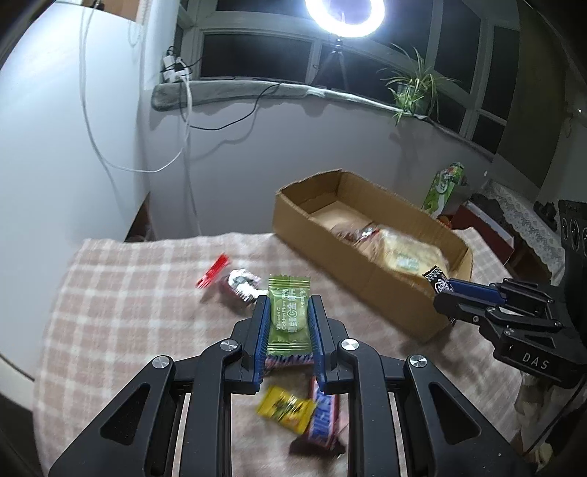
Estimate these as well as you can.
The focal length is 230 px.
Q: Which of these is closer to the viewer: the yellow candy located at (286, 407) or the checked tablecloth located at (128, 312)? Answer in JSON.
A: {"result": "yellow candy"}
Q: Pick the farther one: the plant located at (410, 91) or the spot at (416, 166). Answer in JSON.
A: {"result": "spot at (416, 166)"}
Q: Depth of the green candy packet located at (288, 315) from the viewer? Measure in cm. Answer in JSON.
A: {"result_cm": 11.6}
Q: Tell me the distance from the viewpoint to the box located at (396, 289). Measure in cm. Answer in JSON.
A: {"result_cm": 20.0}
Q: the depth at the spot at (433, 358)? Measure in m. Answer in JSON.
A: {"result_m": 0.191}
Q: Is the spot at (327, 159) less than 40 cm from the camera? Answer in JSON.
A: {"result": false}
